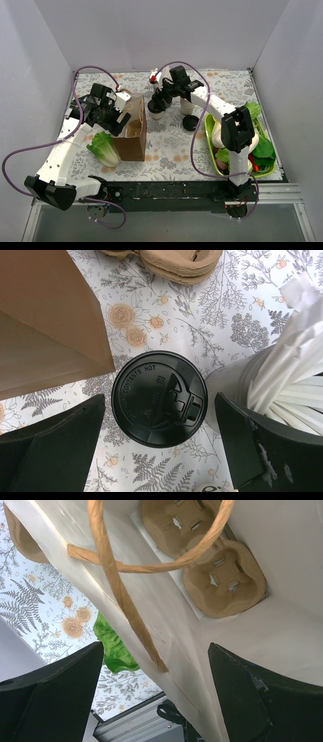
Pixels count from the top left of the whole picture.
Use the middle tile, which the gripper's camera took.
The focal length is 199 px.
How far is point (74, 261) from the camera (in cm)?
31.1
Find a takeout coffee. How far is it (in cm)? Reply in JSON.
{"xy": [159, 397], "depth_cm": 17.4}
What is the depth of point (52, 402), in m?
0.29
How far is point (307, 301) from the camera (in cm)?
9.9
